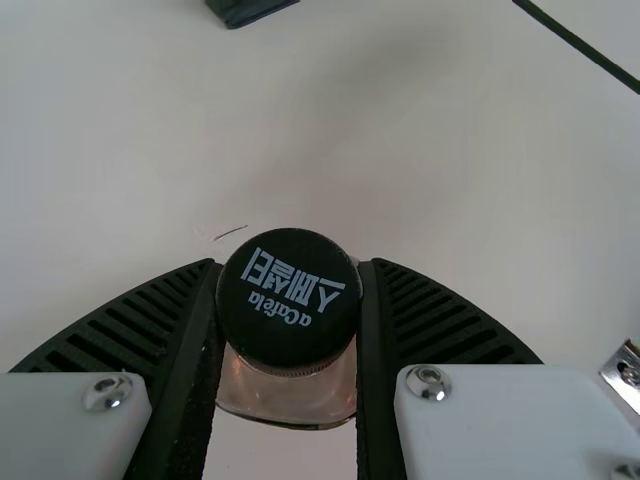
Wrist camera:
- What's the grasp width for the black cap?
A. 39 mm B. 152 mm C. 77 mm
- A. 39 mm
